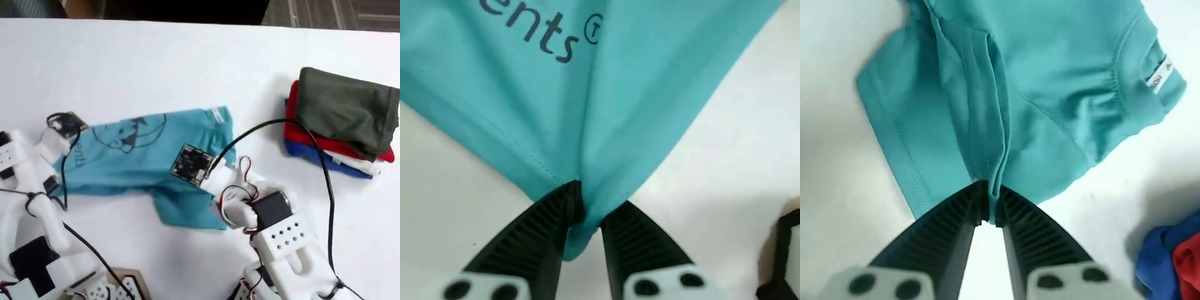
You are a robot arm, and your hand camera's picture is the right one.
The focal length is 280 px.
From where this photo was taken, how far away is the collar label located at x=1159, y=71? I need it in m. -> 0.203 m
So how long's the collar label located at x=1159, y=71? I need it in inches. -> 1.0 in
